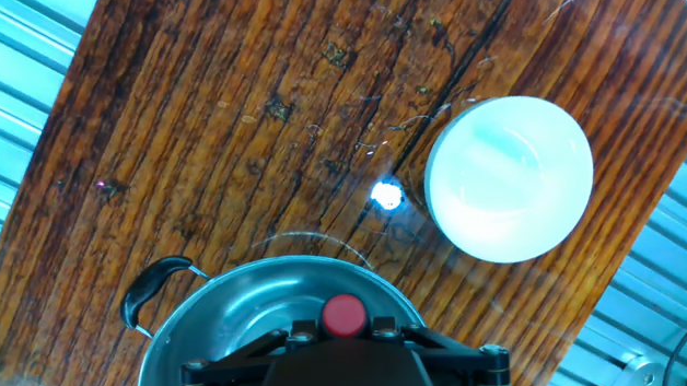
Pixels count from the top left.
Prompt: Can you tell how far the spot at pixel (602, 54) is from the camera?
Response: 0.498 meters

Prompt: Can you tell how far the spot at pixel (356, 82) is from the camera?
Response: 0.477 meters

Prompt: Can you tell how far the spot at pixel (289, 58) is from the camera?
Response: 0.465 meters

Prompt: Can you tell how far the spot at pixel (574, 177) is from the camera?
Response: 0.472 meters

